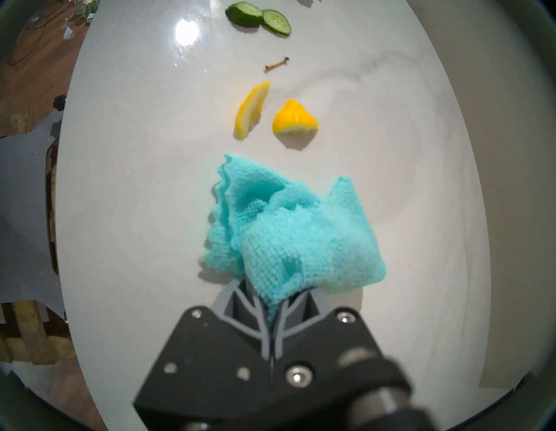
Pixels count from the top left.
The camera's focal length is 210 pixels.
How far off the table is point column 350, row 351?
Around 7.1 centimetres.
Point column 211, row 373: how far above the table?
Around 5.6 centimetres.
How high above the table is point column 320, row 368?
Around 7.0 centimetres.
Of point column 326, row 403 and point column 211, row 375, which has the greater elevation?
Point column 326, row 403.
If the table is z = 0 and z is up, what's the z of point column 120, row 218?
Around 0.0 centimetres.
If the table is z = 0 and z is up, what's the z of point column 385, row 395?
Around 8.5 centimetres.
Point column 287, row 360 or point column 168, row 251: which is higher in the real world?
Point column 287, row 360.
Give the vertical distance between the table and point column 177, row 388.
Around 5.5 centimetres.
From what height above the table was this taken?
Around 11.1 centimetres.
